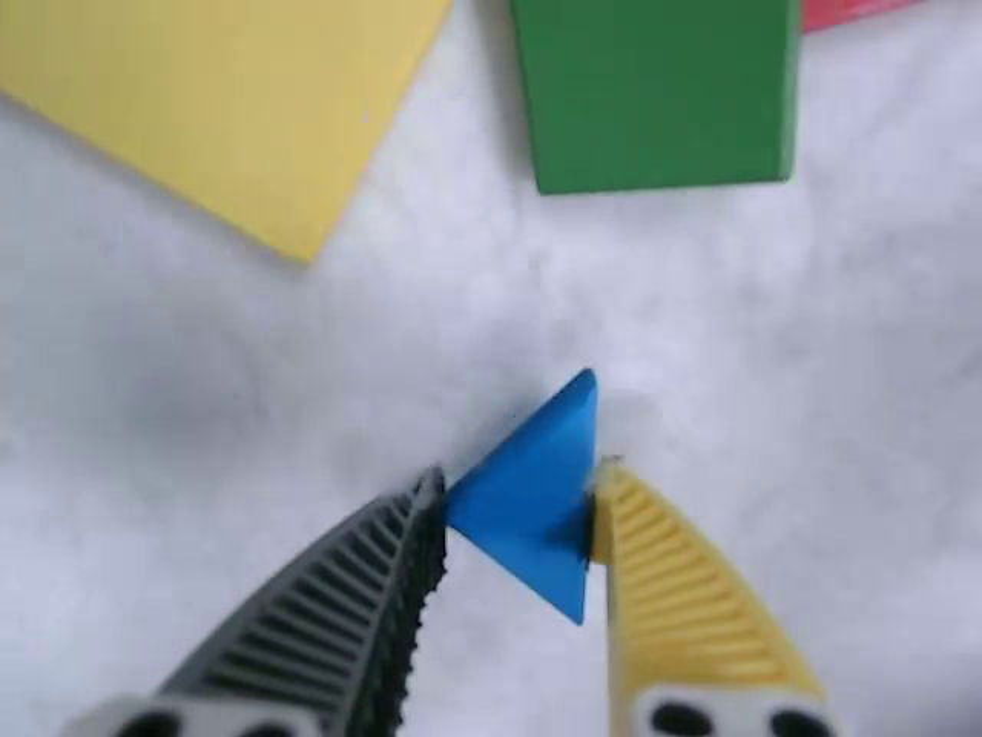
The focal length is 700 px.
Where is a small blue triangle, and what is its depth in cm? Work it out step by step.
Location: (519, 505)
Opposite edges: (452, 490), (586, 496)
Span in the image = sqrt((586 - 452)^2 + (496 - 490)^2) = 134 px
Actual span: about 2.3 cm
Distance = focal length * actual span / span in the image = 700 * 2.3 / 134 = 12.0 cm
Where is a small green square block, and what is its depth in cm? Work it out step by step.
Location: (652, 92)
Opposite edges: (527, 96), (794, 96)
Span in the image = 794 - 527 = 267 px
Actual span: about 3.1 cm
Distance = focal length * actual span / span in the image = 700 * 3.1 / 267 = 8.1 cm
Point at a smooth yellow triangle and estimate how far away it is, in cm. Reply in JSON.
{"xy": [253, 106], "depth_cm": 8.9}
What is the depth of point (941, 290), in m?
0.108
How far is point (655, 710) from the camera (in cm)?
7.7
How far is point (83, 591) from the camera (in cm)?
14.8
